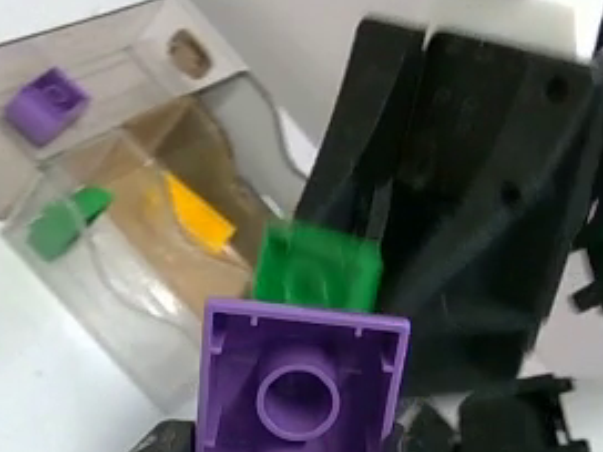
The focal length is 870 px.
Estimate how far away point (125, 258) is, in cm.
56.6
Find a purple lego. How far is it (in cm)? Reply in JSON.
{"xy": [302, 382], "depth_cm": 14.0}
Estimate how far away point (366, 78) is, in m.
0.268
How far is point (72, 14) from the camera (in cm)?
66.2
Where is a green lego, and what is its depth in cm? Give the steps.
Location: (54, 231)
Edge pixels: (33, 250), (94, 189)
Span in pixels = sqrt((94 - 33)**2 + (250 - 189)**2) = 86 px
Real span ~ 5.1 cm
Distance = focal length * real span / span in pixels = 870 * 5.1 / 86 = 51.6 cm
